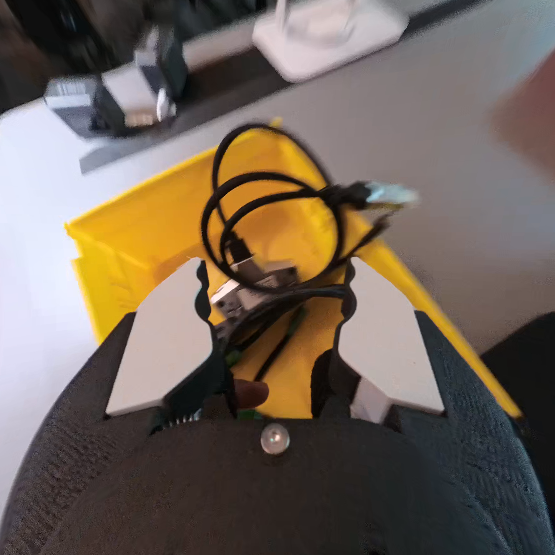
estimated depth of the yellow bin at (141,237)	24.5 centimeters.
measured distance the small silver switch at (240,294) to the point at (433,131)	35.4 centimeters.
camera-to-point at (358,233) distance	18.6 centimeters.
distant one of the point at (159,280), the point at (433,131)	The point at (433,131).
